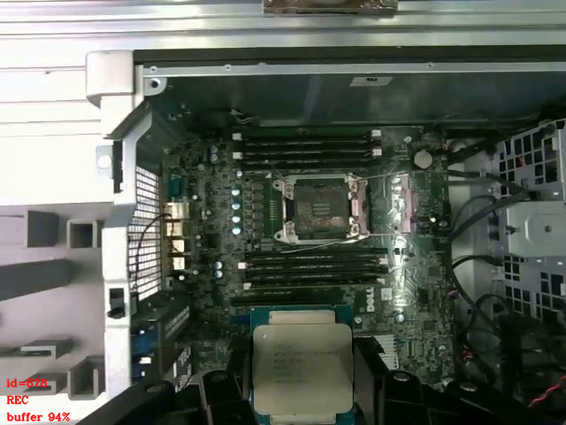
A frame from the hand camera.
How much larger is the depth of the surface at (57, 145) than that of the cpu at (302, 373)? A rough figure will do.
25 centimetres
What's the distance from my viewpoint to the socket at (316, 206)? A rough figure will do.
38 centimetres
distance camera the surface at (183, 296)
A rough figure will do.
36 centimetres
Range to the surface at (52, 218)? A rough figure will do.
38 centimetres
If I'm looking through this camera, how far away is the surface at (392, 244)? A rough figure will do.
38 centimetres
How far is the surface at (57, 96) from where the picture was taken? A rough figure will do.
40 centimetres
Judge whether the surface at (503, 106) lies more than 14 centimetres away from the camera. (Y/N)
Y
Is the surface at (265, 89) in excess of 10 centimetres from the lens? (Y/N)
Y
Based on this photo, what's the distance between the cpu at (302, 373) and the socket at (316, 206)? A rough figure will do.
25 centimetres
